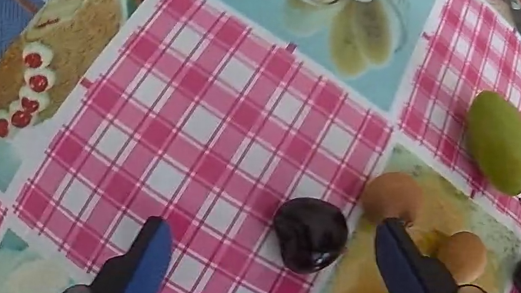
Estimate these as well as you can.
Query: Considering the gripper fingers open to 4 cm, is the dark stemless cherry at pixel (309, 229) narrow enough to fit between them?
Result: yes
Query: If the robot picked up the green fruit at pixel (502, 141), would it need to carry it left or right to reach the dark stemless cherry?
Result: left
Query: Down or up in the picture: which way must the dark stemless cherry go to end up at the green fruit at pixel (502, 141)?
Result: up
